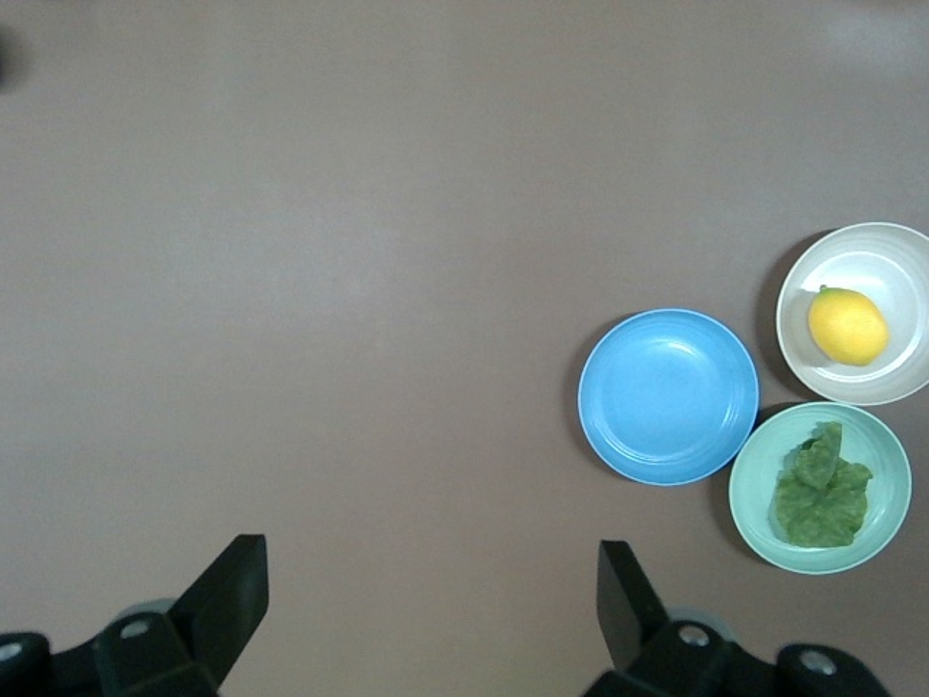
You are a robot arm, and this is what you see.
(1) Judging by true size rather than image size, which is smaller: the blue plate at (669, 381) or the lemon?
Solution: the lemon
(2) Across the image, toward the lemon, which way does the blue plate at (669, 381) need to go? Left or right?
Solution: right
